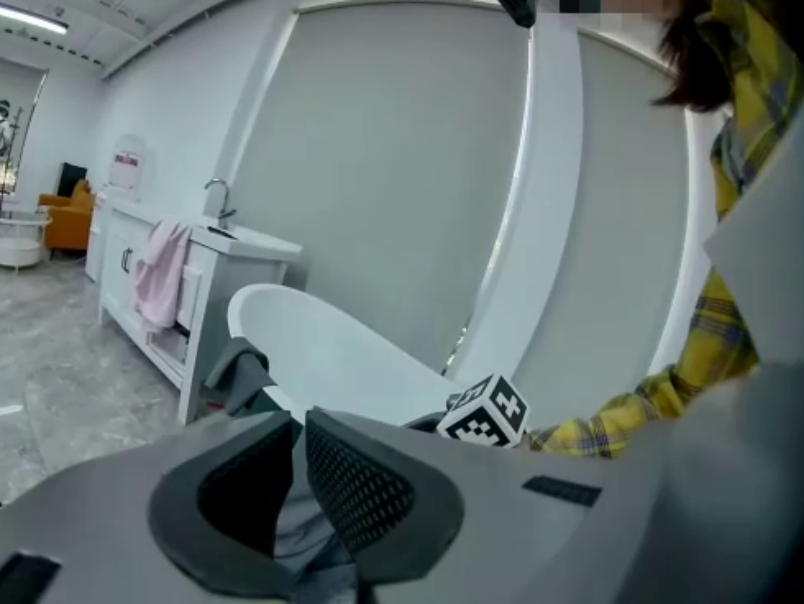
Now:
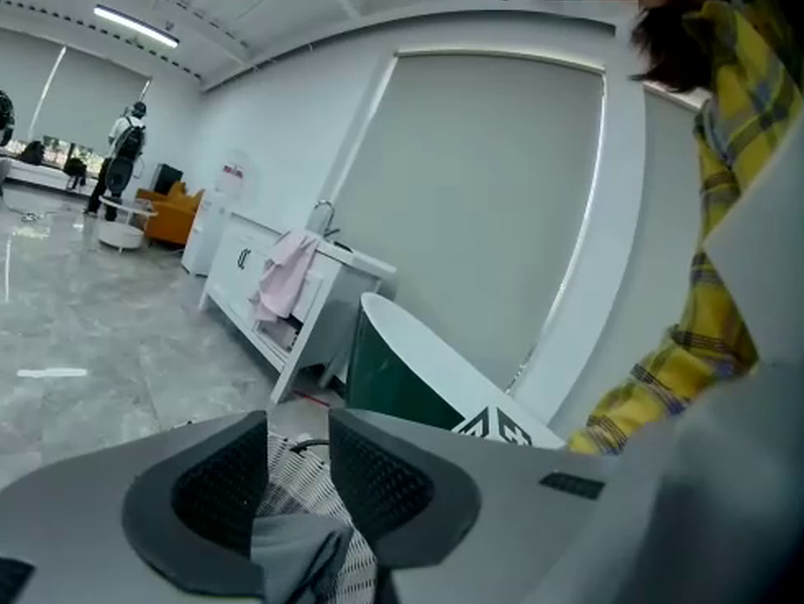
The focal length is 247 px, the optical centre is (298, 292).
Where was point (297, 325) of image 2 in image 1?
[185, 333]
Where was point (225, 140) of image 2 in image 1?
[121, 127]
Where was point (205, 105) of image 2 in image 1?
[106, 93]
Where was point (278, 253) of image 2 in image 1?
[149, 250]
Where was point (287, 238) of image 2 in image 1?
[158, 231]
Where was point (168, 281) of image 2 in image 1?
[67, 297]
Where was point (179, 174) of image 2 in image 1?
[83, 172]
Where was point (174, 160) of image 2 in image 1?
[76, 156]
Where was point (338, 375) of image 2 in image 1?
hidden
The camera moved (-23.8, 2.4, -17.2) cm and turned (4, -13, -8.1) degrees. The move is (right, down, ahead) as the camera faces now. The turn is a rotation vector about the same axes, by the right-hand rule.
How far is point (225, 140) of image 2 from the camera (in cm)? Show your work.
Same point in image 1: (121, 127)
Lens distortion: too large to triangulate
Depth ≈ 292.5 cm
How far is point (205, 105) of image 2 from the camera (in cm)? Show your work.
Same point in image 1: (106, 93)
Lens distortion: too large to triangulate
Depth ≈ 376.3 cm
